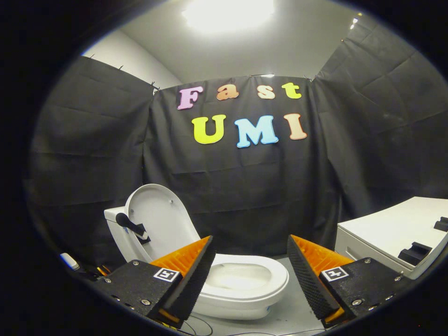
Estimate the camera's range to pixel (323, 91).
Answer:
About 103.8 cm
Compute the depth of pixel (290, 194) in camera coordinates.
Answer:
About 108.6 cm
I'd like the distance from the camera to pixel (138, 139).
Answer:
About 126.8 cm
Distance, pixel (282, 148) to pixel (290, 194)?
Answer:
About 42.8 cm
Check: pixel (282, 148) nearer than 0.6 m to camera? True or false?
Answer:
False
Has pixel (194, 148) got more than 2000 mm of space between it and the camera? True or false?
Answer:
False
